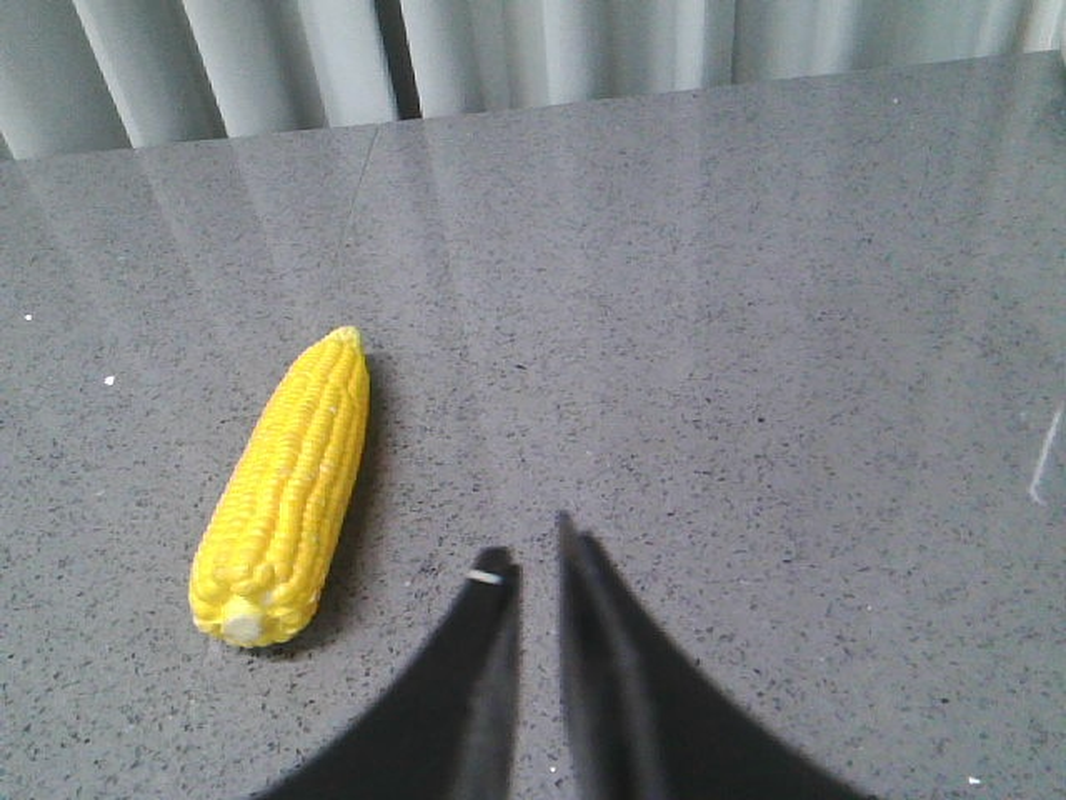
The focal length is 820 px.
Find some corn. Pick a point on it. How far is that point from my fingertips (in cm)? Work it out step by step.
Where the fingertips would meet: at (549, 606), depth: about 11.7 cm
Corn: at (264, 554), depth: about 29.4 cm
Forward = object depth - fingertip depth = 29.4 - 11.7 = 17.7 cm
Right of the fingertips: about -9.7 cm
Down from the fingertips: about 3.0 cm
Total distance = sqrt(forward^2 + right^2 + down^2) = sqrt(17.7^2 + (-9.7)^2 + 3.0^2) = 20.4 cm
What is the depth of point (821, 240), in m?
0.502
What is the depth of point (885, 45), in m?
0.701
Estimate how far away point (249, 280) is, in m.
0.535
